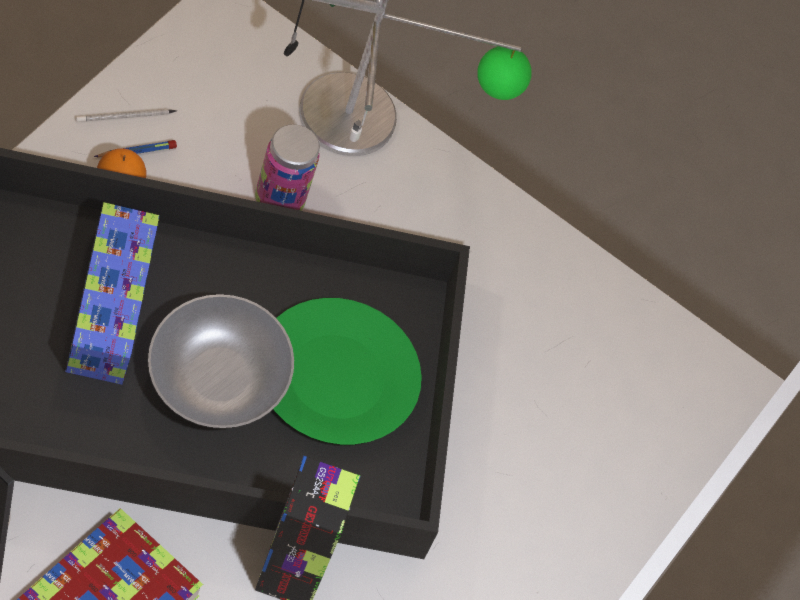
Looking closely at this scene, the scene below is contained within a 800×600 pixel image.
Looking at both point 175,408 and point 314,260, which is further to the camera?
point 314,260

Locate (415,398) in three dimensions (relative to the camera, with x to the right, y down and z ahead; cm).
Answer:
(1.9, 12.0, 274.1)

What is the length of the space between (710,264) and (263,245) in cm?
122.6

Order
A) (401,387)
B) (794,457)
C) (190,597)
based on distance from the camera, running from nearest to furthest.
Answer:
(190,597), (401,387), (794,457)

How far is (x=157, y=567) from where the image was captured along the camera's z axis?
100.25 inches

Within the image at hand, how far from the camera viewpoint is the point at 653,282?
12.455ft

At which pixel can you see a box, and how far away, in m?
(112, 294), 2.673 m

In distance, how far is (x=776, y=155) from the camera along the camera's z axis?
157.21 inches

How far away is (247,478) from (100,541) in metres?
0.204

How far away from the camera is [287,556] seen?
2500 millimetres

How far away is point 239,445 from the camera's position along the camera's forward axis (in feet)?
8.798

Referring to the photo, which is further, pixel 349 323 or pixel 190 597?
pixel 349 323

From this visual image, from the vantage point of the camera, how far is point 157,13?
387.2 centimetres

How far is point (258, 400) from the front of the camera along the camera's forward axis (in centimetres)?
268.9

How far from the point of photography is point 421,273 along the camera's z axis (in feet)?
9.358

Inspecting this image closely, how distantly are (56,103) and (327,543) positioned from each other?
149.6cm

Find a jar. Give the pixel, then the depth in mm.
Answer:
[288,167], 2767 mm

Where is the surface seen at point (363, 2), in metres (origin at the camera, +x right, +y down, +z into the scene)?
(-0.045, -0.363, 2.754)

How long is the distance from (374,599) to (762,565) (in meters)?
1.118
